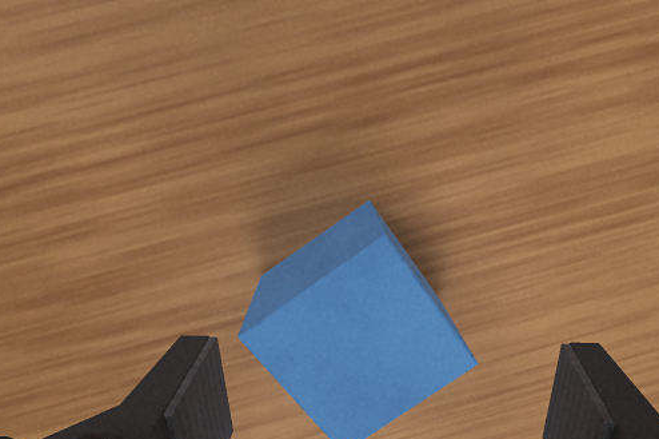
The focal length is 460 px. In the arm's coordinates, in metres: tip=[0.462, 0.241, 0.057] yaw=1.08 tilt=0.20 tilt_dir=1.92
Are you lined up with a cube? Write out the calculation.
Cube: pixel (354, 330)
Spot straight below the gripper: (369, 308)
Offset right in the picture ≈ -0.004 m
Offset up in the picture ≈ -0.007 m
Picture right, in the arm's axes = (cos(yaw), sin(yaw)) = (cos(1.08), sin(1.08)) = (0.471, 0.882)
Picture up, in the arm's axes = (-sin(yaw), cos(yaw)) = (-0.882, 0.471)
Move = offset right * picture right + offset up * picture up = -0.004 * (0.471, 0.882) + (-0.007) * (-0.882, 0.471) = (0.004, -0.007) m
New position = tip + move = (0.462, 0.241) + (0.004, -0.007) = (0.466, 0.234) m
Length of the move = sqrt(0.004^2 + (-0.007)^2) = 0.008 m
Lined up (within 0.02 m)? 0.008 < 0.02, so yes
